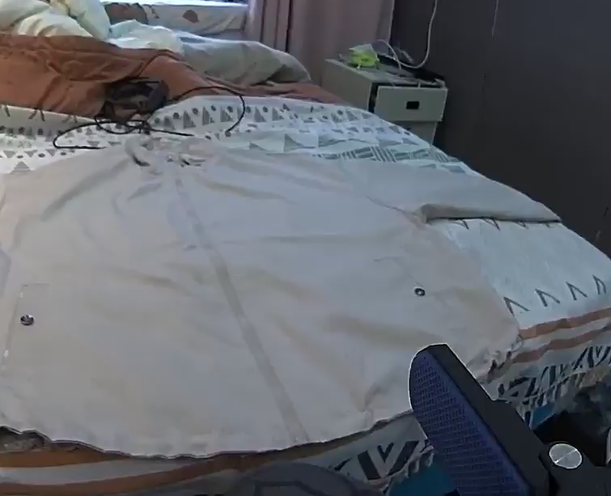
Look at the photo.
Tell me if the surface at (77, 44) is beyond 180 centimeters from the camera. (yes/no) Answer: no
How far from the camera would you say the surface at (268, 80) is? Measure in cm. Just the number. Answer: 155.5
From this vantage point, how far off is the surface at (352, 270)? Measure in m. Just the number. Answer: 0.650
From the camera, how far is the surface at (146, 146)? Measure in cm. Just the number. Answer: 94.9
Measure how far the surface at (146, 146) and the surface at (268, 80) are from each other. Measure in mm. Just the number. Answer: 725
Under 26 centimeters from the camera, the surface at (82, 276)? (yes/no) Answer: no
